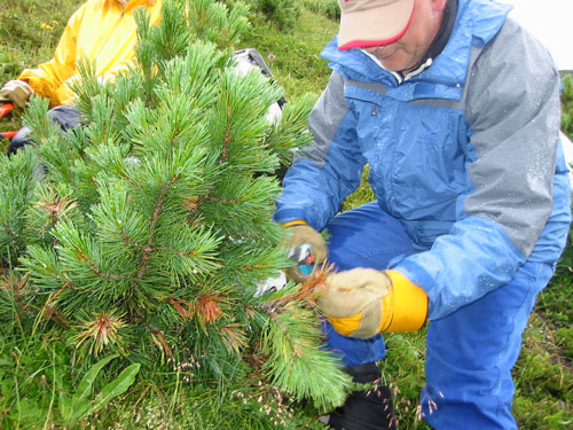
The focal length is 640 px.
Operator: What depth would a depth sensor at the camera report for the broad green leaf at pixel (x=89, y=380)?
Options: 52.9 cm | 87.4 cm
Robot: 87.4 cm
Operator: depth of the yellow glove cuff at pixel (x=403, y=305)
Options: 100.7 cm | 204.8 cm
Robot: 100.7 cm
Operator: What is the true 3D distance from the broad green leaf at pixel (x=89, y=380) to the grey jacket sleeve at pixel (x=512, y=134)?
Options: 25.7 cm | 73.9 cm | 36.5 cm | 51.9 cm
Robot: 73.9 cm
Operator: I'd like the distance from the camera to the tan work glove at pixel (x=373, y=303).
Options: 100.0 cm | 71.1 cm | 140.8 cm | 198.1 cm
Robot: 100.0 cm
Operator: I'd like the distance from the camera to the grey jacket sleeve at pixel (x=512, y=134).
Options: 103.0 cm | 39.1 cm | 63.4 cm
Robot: 103.0 cm
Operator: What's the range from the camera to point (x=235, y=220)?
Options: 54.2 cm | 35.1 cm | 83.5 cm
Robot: 83.5 cm
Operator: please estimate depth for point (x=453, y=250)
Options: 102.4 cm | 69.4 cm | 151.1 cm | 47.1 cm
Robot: 102.4 cm
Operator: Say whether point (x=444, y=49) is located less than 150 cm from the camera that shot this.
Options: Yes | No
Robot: Yes
